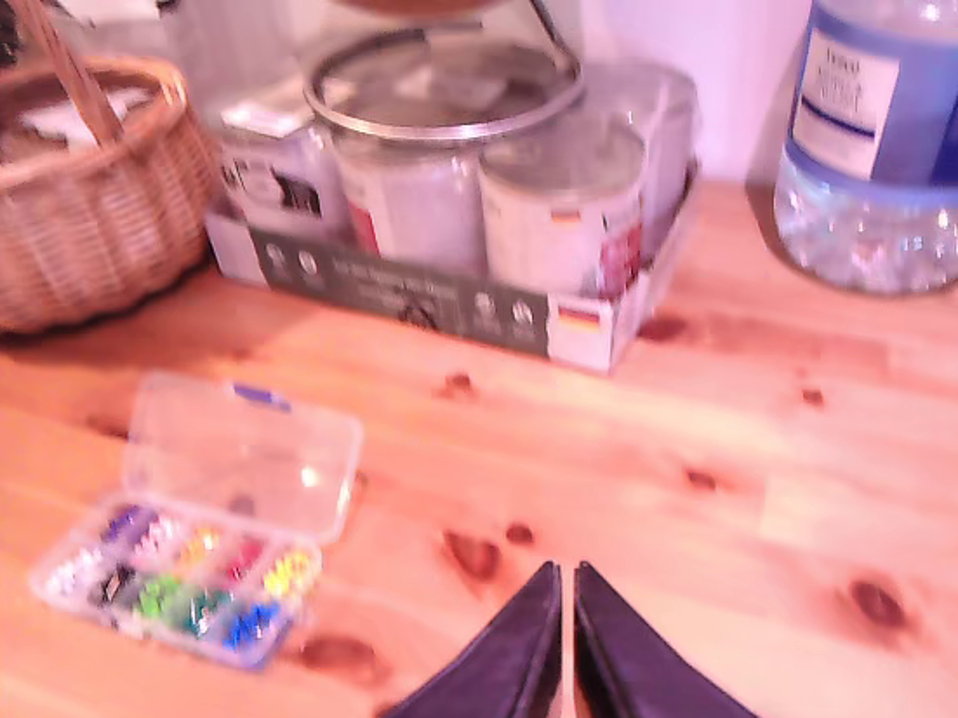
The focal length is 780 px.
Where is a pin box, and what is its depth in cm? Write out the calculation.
Position in the image: (200, 560)
Edge pixels: (155, 637), (247, 387)
Size in pixels = √((247 − 155)² + (637 − 387)²) = 266 px
Actual size ≈ 13.0 cm
Distance from the camera = focal length × actual size ÷ size in pixels = 780 × 13.0 ÷ 266 = 38.1 cm
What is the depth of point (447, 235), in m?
0.496
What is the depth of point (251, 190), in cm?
52.0
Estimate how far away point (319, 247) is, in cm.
52.3
